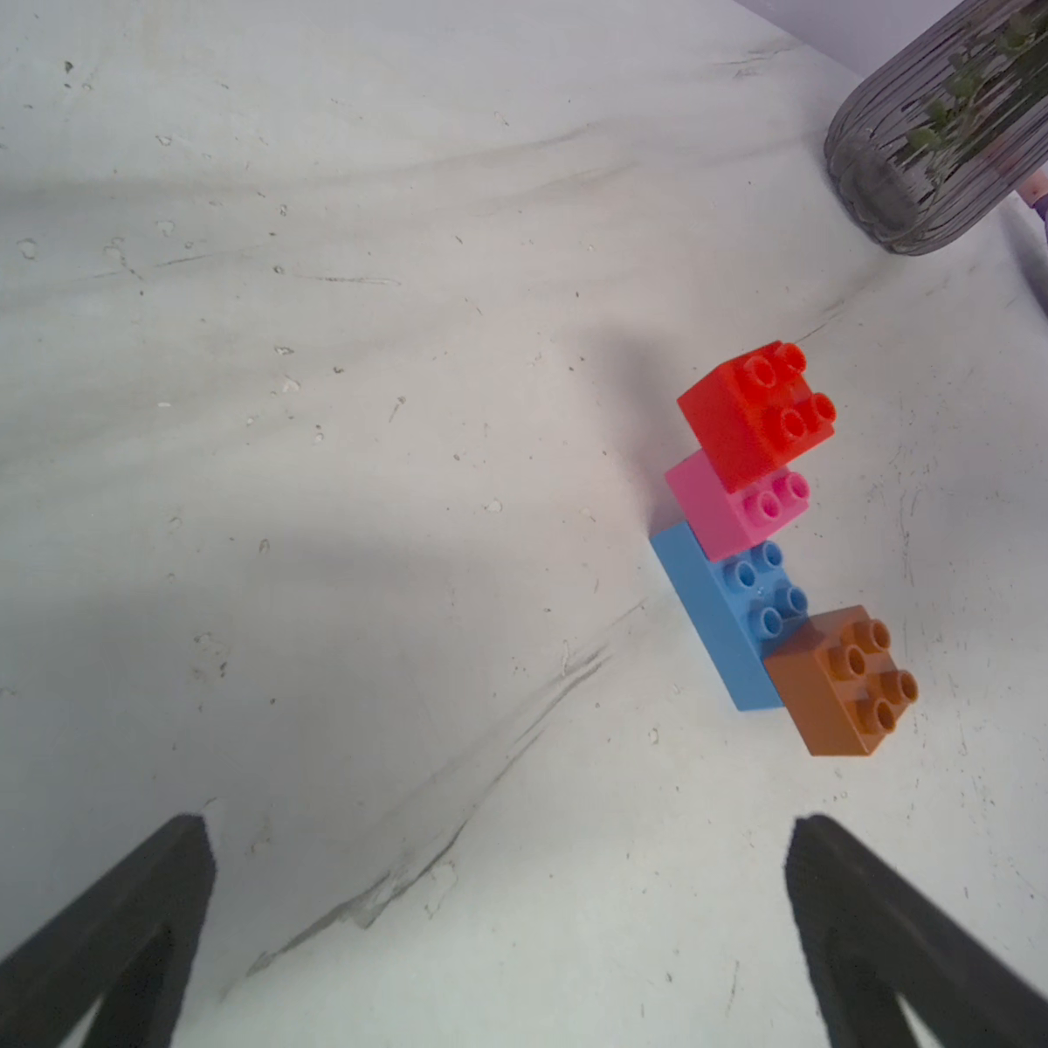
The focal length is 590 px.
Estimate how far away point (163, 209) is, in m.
0.170
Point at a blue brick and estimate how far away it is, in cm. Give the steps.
Location: (745, 605)
Edges: (697, 631), (790, 583)
Span in pixels = √((790 − 697)² + (631 − 583)²) = 105 px
Real span ≈ 3.6 cm
Depth = focal length × real span / span in pixels = 590 × 3.6 / 105 = 20.2 cm
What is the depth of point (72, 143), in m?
0.165
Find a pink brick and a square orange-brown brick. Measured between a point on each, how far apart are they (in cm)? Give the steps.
Pink brick: at (734, 521), depth ≈ 17.7 cm
Square orange-brown brick: at (844, 689), depth ≈ 17.2 cm
Difference in the image plane ≈ 5.5 cm
Depth difference = 17.7 − 17.2 = 0.5 cm
Distance = √(difference in the image plane² + depth difference²) = √(5.5² + 0.5²) = 5.5 cm
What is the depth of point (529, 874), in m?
0.155
